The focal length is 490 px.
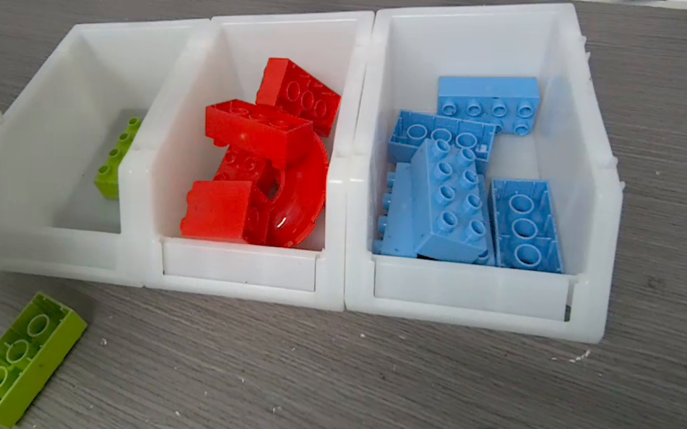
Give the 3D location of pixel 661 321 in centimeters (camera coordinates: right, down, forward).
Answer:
(16.2, 5.0, 27.1)

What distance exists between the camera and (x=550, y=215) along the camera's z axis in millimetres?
283

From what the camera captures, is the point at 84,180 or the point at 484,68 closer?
the point at 484,68

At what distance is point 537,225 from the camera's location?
289mm

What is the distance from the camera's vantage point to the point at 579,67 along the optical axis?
26.8 centimetres

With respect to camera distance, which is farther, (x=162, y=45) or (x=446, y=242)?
(x=162, y=45)

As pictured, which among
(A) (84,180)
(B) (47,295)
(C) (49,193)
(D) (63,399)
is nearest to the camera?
(D) (63,399)

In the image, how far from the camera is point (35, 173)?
0.326 metres

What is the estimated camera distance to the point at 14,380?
26.6 centimetres

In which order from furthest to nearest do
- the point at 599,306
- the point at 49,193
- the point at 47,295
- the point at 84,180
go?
the point at 84,180 → the point at 49,193 → the point at 47,295 → the point at 599,306

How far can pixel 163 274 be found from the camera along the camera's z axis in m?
0.273

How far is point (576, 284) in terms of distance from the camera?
0.237m

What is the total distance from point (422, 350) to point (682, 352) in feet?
0.413

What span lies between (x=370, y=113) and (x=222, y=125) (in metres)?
0.097

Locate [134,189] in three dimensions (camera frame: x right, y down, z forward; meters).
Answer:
(-0.119, -0.014, 0.263)

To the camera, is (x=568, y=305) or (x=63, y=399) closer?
(x=568, y=305)

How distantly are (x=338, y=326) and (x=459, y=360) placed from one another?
0.067 metres

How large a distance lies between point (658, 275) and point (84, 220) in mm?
370

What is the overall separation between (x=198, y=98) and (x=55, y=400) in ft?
0.616

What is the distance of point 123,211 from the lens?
26.9 cm

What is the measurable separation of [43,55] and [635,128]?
0.559 meters

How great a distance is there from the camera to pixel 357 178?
0.785 feet

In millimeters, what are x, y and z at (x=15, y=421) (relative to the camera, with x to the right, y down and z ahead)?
(-184, 107, 264)
